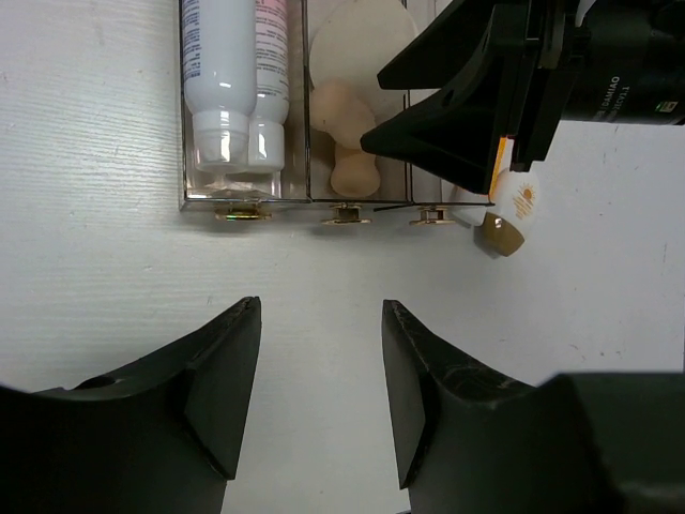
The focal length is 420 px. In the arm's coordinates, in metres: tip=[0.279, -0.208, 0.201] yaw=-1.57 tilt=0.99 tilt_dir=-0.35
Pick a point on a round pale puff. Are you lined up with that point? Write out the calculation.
Round pale puff: pixel (355, 177)
Spot straight below the gripper: (215, 288)
Error right in the picture ≈ 0.097 m
Error up in the picture ≈ 0.084 m
Picture right, in the arm's axes = (cos(yaw), sin(yaw)) = (cos(-1.57), sin(-1.57)) = (0.001, -1.000)
Picture up, in the arm's axes = (-sin(yaw), cos(yaw)) = (1.000, 0.001)
Move = error right * picture right + error up * picture up = 0.097 * (0.001, -1.000) + 0.084 * (1.000, 0.001) = (0.084, -0.097) m
Goal = tip + move = (0.279, -0.208) + (0.084, -0.097) = (0.363, -0.305) m
Distance to move = sqrt(0.084^2 + (-0.097)^2) = 0.128 m
Lined up (within 0.02 m)? 0.128 >= 0.02, so no
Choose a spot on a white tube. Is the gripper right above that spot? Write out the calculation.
White tube: pixel (219, 66)
Spot straight below the gripper: (215, 288)
Error right in the picture ≈ -0.014 m
Error up in the picture ≈ 0.130 m
Picture right, in the arm's axes = (cos(yaw), sin(yaw)) = (cos(-1.57), sin(-1.57)) = (0.001, -1.000)
Picture up, in the arm's axes = (-sin(yaw), cos(yaw)) = (1.000, 0.001)
Move = error right * picture right + error up * picture up = -0.014 * (0.001, -1.000) + 0.130 * (1.000, 0.001) = (0.130, 0.014) m
Goal = tip + move = (0.279, -0.208) + (0.130, 0.014) = (0.409, -0.194) m
Distance to move = sqrt(0.130^2 + 0.014^2) = 0.131 m
Lined up (within 0.02 m)? 0.131 >= 0.02, so no
